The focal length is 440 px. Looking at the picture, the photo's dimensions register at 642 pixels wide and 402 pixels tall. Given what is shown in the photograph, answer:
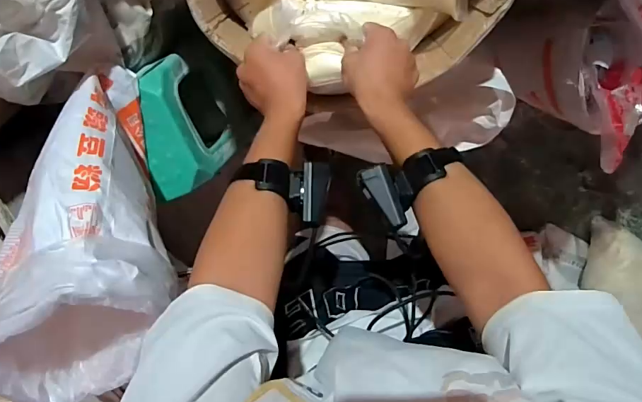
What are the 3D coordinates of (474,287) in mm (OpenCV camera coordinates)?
(140, 83, 382)

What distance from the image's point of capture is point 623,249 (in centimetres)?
139.3

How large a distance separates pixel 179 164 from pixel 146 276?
425 mm

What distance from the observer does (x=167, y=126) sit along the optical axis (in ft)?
2.858

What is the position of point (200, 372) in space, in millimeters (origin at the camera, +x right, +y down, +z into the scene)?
(-94, 132, 309)

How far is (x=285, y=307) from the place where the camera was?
664 mm

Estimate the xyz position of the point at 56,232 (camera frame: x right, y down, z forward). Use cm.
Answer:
(-36.6, 5.5, 52.3)

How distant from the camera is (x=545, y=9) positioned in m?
0.962

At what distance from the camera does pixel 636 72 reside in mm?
586

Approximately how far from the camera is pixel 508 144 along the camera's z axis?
4.486 feet

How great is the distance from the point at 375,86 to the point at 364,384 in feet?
1.027

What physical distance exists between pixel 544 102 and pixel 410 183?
577 millimetres

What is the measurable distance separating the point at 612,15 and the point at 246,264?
0.761 metres

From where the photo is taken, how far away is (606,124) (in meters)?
0.630

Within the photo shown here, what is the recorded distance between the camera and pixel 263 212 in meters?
0.427

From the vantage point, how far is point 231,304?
0.366 metres
